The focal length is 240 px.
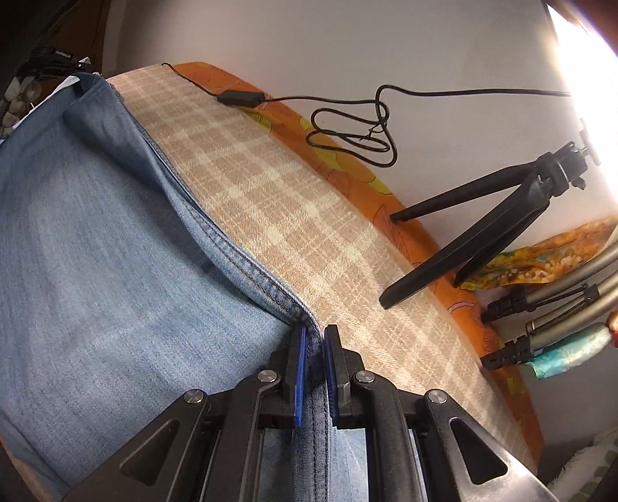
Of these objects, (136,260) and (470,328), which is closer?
(136,260)

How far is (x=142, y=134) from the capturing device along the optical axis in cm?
10.7

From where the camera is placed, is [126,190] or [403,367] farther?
[403,367]

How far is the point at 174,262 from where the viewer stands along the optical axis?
0.349 feet

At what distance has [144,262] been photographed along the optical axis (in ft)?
0.323

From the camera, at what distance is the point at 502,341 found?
243 millimetres

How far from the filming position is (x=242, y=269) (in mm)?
113

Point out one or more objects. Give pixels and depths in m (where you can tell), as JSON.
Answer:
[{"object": "black tripod", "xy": [483, 232], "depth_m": 0.115}, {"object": "orange floral cloth", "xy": [347, 166], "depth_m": 0.236}, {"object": "pants", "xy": [115, 251], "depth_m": 0.092}, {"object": "black cable", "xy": [347, 128]}]

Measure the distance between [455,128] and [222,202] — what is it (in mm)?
222

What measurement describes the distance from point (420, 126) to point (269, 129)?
0.513 ft

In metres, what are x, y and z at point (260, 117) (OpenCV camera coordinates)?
(-0.057, -0.167, 0.226)

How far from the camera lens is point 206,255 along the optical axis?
11.6cm

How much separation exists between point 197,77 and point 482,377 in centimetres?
54.7

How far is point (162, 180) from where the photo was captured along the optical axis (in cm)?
11.0

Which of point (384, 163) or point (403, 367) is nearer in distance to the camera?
point (403, 367)

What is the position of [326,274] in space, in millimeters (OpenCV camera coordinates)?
(11, 6, 163)

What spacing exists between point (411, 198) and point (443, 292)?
0.108 m

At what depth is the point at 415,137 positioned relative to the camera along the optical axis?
204 millimetres
